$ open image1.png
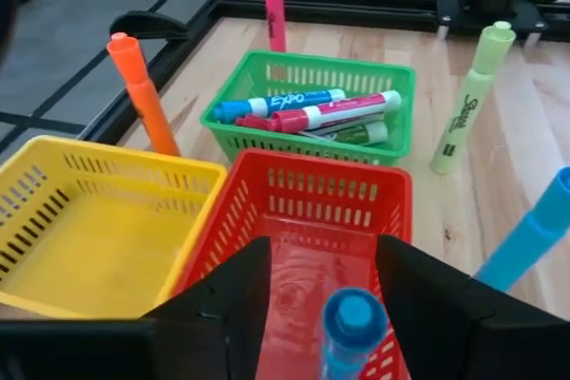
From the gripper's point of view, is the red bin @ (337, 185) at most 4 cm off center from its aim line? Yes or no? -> yes
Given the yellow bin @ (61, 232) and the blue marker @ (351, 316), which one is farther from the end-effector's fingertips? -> the yellow bin
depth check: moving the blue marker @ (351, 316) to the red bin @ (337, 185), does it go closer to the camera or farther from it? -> farther
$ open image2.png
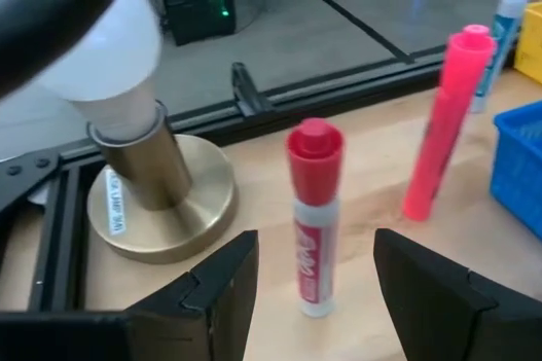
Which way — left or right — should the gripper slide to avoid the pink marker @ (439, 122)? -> left
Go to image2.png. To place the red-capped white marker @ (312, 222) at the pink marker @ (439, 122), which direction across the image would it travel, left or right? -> right
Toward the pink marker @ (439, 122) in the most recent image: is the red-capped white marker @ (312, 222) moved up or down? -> up
